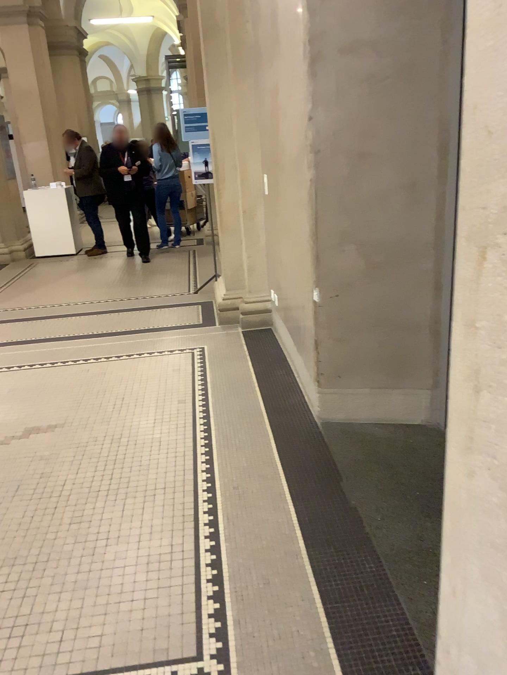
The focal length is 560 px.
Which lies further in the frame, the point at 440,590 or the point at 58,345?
the point at 58,345

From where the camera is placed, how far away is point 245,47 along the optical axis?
3938 millimetres

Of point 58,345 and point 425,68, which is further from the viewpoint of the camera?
point 58,345

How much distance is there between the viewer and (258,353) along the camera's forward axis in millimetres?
4109

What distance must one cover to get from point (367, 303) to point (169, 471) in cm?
128

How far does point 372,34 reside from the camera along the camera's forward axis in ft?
7.92

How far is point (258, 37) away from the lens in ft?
12.0

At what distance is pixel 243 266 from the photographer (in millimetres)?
4711

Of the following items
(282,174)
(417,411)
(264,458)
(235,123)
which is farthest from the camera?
(235,123)

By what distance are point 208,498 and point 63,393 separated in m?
1.64

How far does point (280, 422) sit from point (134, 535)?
1.08 m

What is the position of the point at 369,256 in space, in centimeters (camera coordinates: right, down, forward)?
(56, -39, 274)

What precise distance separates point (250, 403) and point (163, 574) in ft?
4.60

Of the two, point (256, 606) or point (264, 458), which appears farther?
point (264, 458)

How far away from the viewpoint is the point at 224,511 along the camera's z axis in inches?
93.9

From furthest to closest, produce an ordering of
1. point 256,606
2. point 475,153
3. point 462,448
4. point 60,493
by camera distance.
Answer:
point 60,493
point 256,606
point 462,448
point 475,153

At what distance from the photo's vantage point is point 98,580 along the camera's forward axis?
2.05 metres

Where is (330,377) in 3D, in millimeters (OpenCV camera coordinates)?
(403, 222, 3000)

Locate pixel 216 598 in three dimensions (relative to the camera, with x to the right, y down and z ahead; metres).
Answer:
(-0.13, 0.90, 1.92)

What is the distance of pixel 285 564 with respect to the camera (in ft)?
6.75

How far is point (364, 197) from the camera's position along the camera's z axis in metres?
2.65

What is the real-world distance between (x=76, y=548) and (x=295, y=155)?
208 centimetres

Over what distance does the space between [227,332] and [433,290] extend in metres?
2.20
